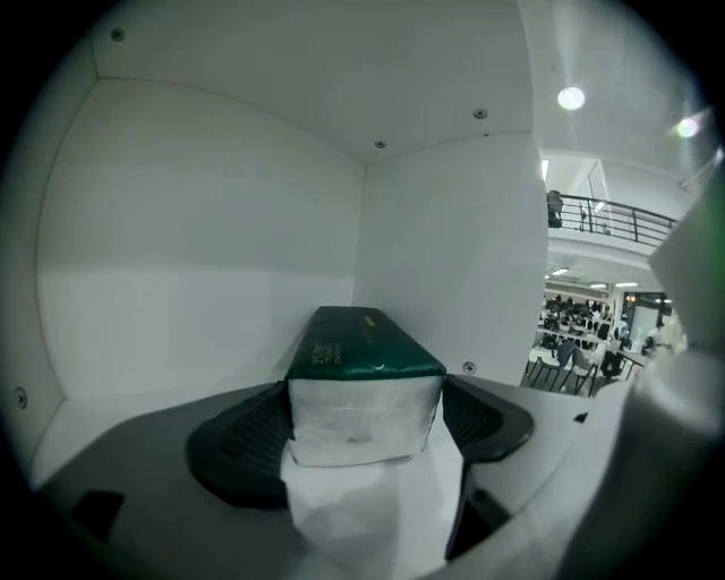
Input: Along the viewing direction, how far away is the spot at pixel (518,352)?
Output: 12.5 centimeters
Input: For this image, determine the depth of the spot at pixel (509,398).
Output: 6.2 centimeters
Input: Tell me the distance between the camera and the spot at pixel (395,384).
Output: 9.1 centimeters
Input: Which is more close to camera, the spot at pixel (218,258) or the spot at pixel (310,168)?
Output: The spot at pixel (218,258)
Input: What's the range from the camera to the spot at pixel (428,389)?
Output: 9.5 centimeters
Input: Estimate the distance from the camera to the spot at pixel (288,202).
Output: 16.6 centimeters
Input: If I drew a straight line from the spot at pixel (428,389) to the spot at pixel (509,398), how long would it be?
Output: 4.7 centimeters
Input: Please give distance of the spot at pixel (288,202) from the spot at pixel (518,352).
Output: 28.1 centimeters
